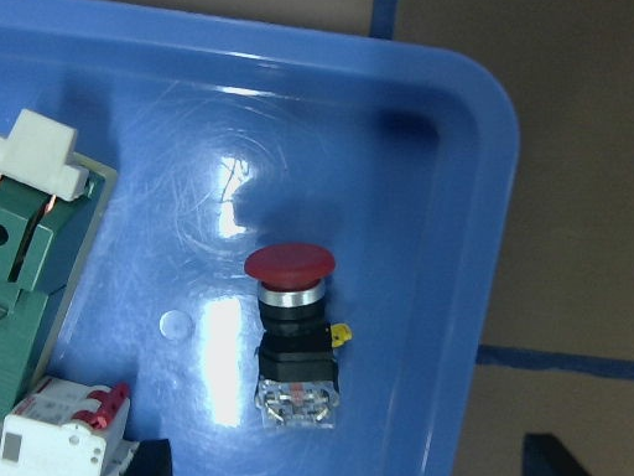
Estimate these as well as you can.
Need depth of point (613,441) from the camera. 28.9 cm.
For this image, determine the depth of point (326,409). 25.1 cm.
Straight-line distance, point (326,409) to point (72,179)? 14.2 cm.
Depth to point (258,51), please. 21.6 cm.
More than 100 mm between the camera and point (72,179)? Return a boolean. True
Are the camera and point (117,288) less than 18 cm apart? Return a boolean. False
